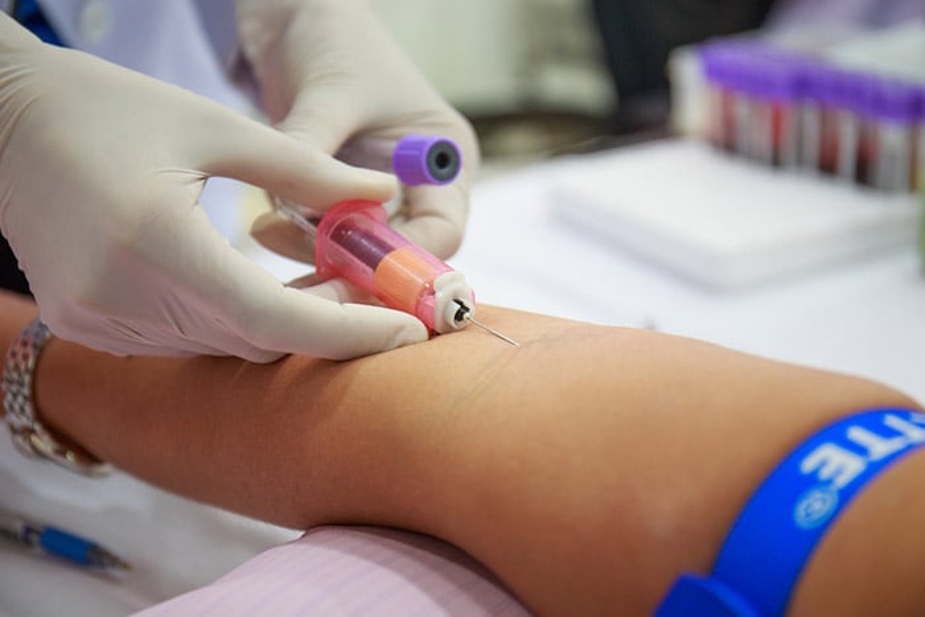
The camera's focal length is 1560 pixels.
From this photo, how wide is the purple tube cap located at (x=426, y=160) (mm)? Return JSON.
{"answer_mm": 15}
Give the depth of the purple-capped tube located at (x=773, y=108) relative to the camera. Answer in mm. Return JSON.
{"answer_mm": 795}
